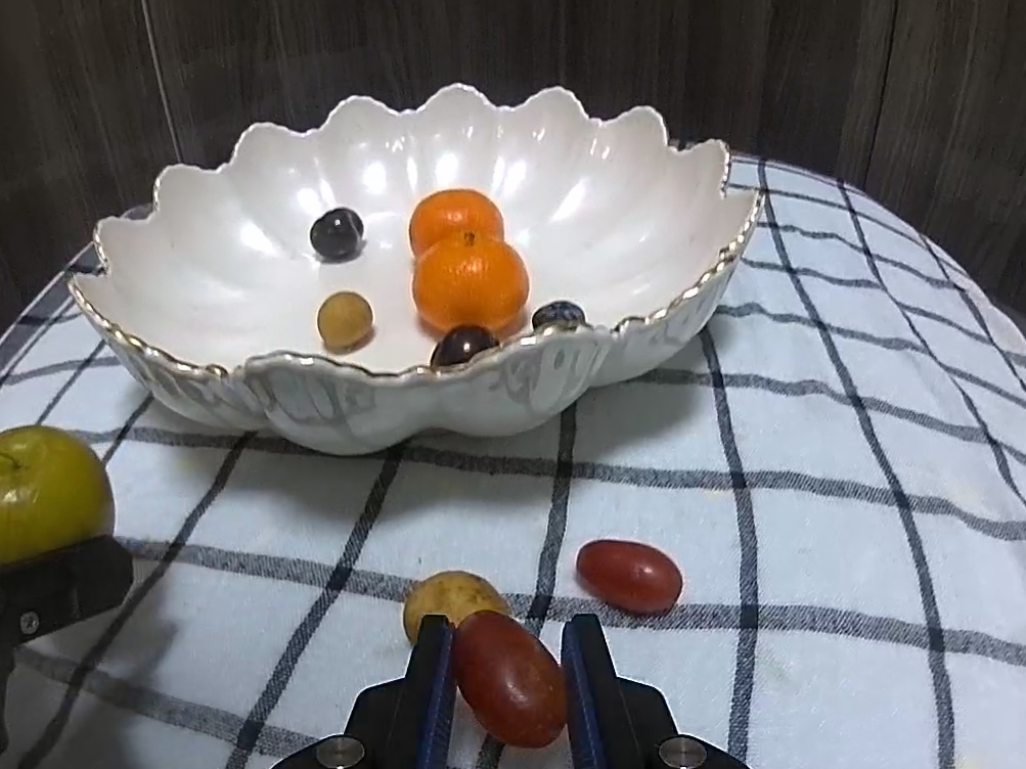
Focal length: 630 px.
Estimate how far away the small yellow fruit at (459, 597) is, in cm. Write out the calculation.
True size: about 2.4 cm
Edge pixels: (402, 614), (493, 588)
Size in pixels = sqrt((493 - 402)^2 + (614 - 588)^2) = 95 px
Distance = focal length * true size / size in pixels = 630 * 2.4 / 95 = 15.9 cm
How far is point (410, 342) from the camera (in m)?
0.25
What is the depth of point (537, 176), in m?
0.33
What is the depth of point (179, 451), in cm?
22.4
